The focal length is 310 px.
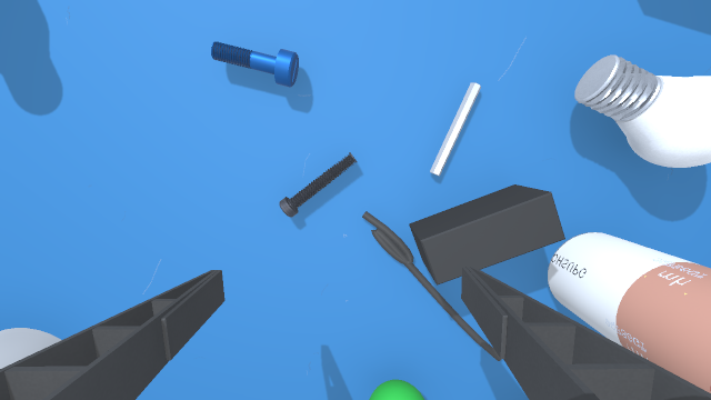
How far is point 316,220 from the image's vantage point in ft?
0.657

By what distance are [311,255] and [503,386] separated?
16.2 cm

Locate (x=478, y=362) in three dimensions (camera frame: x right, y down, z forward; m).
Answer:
(0.084, 0.112, 0.214)

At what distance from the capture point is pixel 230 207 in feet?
0.654

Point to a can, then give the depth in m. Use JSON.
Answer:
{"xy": [639, 300], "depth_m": 0.137}

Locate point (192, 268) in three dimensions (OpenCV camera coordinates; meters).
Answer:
(-0.108, 0.045, 0.206)

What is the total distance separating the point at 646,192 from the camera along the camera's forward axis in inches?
7.69

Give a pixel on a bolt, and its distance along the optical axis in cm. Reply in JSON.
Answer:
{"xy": [314, 187], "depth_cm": 18.8}

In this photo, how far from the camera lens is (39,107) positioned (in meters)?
0.191

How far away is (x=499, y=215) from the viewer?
0.159 metres

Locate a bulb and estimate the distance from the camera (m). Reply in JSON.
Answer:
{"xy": [652, 110], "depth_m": 0.154}

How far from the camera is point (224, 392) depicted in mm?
220

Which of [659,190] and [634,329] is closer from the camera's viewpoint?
[634,329]

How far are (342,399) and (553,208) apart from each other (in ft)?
0.608

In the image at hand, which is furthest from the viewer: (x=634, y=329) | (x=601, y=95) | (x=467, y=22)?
(x=467, y=22)

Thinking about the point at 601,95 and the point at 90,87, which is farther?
the point at 90,87

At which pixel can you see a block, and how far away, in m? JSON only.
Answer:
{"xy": [487, 231], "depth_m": 0.160}

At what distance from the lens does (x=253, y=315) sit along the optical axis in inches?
8.29

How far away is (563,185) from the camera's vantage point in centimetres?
19.5

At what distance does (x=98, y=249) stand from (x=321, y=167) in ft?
0.516

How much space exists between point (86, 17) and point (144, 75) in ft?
0.148
